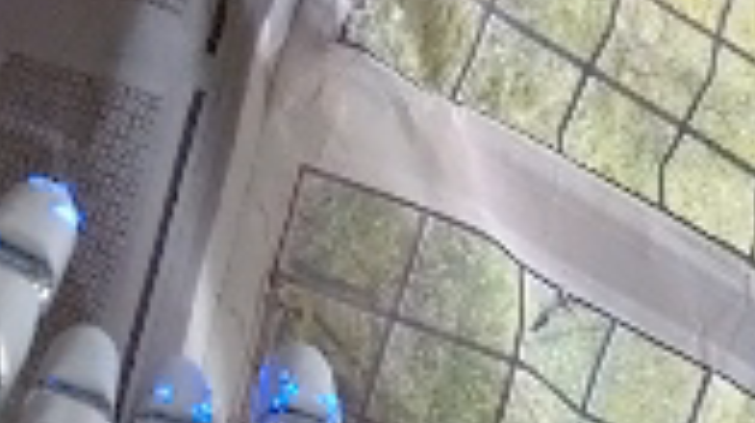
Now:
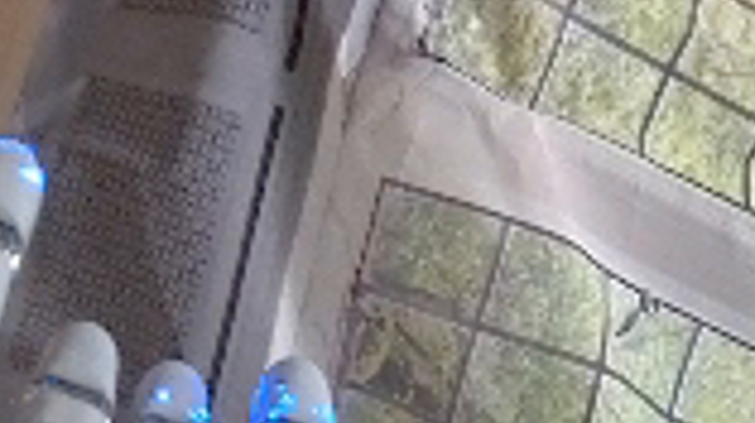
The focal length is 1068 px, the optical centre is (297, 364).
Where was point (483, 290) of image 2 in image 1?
[400, 281]
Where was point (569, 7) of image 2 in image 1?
[491, 1]
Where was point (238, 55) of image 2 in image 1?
[158, 36]
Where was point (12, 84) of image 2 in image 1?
out of view
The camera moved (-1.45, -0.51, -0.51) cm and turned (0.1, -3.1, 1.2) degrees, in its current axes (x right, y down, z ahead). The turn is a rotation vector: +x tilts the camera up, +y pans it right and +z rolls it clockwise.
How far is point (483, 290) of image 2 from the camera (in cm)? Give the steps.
Match in image 1: (400, 281)
Lens distortion: small
With the camera's turn undone = (400, 281) rotated by (-0.1, 3.1, -1.2) degrees = (457, 280)
Shift in x = 457 - 483 = -26 px
Pixels from centre = 457 - 297 = 160 px
Depth = (focal length · move right - pixels from centre · move ahead) / shift = (1068 · (-1.45) - 160 · (-0.51)) / (-26) = (-1548.6 - (-81.6)) / (-26) = -1467 / (-26) = 56.4 cm
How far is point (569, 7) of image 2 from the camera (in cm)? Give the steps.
Match in image 1: (491, 1)
Lens distortion: small, but non-square pixels can throw off triangulation
Estimated depth ≈ 58.1 cm
